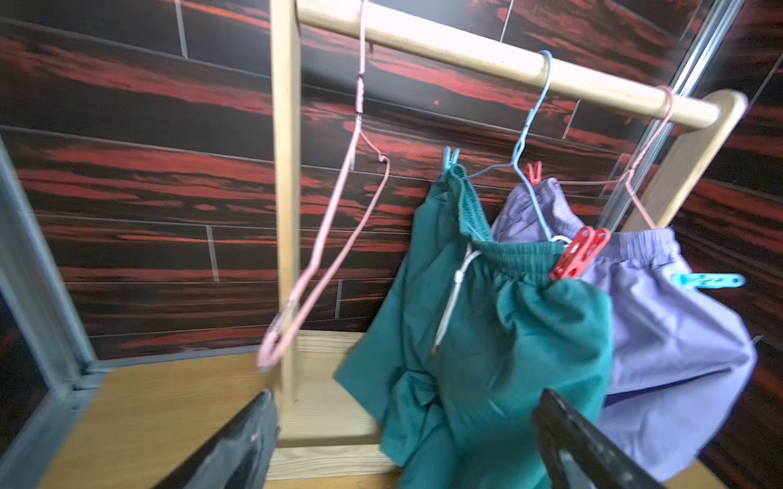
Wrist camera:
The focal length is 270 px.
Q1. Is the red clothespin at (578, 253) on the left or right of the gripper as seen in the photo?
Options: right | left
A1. right

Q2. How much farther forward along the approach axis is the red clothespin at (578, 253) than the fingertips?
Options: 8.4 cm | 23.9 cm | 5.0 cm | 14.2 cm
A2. 14.2 cm

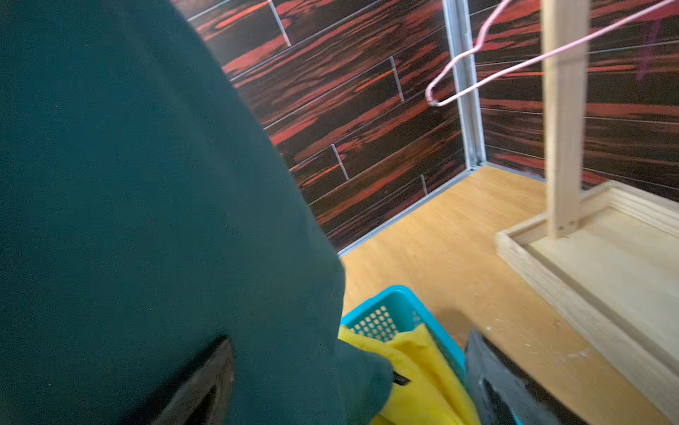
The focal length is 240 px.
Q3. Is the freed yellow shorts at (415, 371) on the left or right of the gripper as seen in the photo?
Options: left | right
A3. right

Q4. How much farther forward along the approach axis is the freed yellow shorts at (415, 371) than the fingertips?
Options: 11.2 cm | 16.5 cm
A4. 11.2 cm

